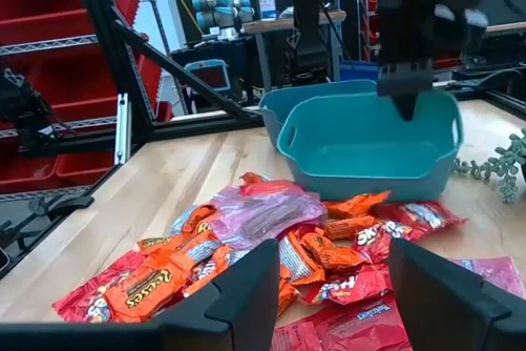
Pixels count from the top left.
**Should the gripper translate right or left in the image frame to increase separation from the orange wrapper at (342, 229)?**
Left.

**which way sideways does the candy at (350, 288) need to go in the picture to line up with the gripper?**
Left.

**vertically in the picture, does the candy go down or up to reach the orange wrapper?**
Up.

